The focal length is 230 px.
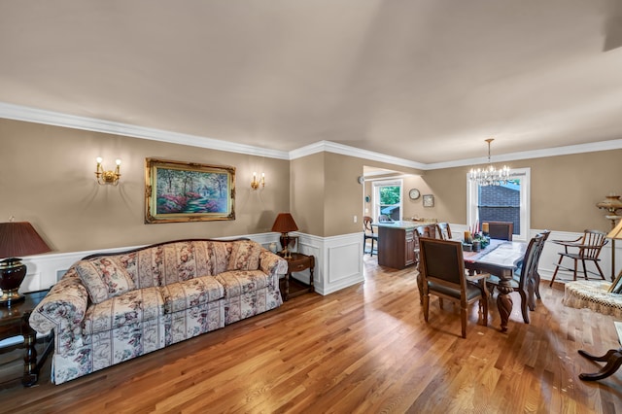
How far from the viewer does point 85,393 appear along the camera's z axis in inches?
72.1

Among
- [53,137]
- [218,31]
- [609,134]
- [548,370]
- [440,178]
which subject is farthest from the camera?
[440,178]

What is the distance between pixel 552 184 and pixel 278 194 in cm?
507

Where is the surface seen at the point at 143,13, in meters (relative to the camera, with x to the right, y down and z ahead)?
(-0.87, -1.00, 1.20)

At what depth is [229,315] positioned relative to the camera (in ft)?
9.29

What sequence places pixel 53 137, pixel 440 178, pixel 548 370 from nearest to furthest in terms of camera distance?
pixel 548 370, pixel 53 137, pixel 440 178

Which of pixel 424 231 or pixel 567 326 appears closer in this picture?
pixel 567 326

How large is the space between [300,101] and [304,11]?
3.57 ft

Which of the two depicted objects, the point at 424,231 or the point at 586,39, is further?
the point at 424,231

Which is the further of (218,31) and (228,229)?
(228,229)

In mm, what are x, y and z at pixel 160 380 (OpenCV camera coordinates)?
(-1266, 1463, 1960)

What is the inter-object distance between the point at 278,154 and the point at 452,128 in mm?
2775

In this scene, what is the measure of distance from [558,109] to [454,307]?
265cm

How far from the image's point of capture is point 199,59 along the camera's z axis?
161 centimetres

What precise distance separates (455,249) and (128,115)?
12.7 feet

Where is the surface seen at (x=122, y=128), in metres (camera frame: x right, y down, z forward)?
(-2.36, -0.98, 2.92)

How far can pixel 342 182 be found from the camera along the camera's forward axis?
4031 mm

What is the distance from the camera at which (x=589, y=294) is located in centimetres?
175

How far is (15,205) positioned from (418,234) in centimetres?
464

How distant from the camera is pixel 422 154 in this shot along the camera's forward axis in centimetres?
469

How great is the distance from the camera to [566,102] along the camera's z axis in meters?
2.30

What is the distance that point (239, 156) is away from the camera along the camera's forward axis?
3.92 meters

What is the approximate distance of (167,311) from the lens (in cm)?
241
